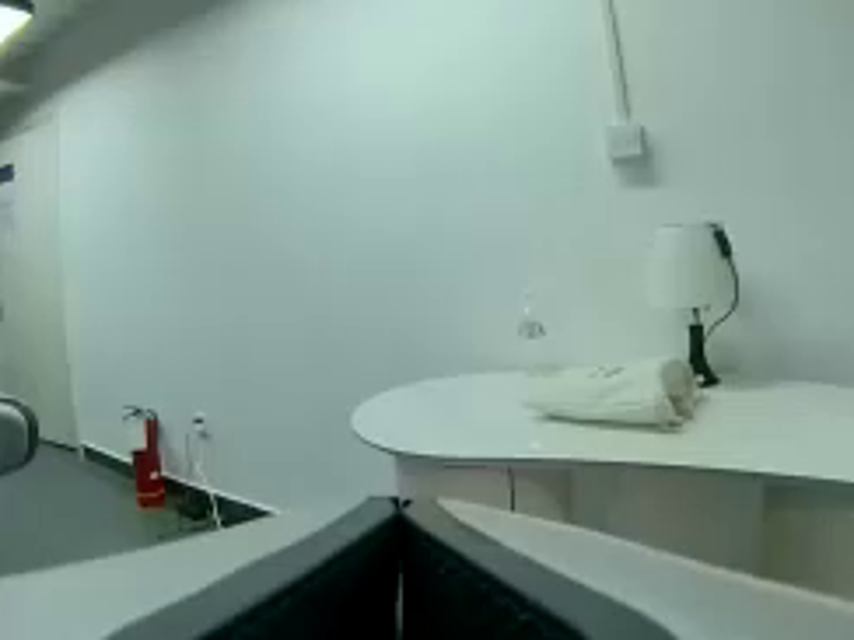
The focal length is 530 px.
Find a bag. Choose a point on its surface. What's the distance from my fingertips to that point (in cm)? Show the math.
Where the fingertips would meet: pixel (380, 495), depth ~ 10.7 cm
Bag: pixel (624, 396), depth ~ 92.4 cm
Ahead = object depth - fingertip depth = 92.4 - 10.7 = 81.7 cm
Right of the fingertips ~ 40.1 cm
Down from the fingertips ~ 22.6 cm
Total distance = sqrt(ahead**2 + right**2 + down**2) = sqrt(81.7**2 + 40.1**2 + 22.6**2) = 93.8 cm
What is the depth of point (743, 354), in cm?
114.8
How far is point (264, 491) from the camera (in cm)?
198.4
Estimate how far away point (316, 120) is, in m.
1.769
